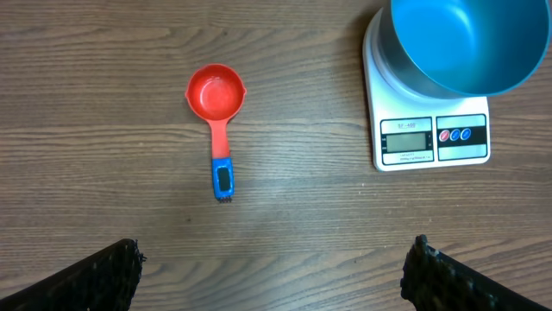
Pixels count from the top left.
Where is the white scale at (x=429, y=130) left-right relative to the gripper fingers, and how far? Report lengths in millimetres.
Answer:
right: 189 mm
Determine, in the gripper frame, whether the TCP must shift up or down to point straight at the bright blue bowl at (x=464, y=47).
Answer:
up
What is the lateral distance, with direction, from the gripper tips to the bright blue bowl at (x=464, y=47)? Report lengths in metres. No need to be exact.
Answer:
right: 0.23 m
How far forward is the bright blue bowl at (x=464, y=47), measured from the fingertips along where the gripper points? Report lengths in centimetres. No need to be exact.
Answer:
29 cm
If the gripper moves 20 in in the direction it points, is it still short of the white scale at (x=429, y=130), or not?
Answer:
no
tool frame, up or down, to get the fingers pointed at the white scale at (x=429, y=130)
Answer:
down
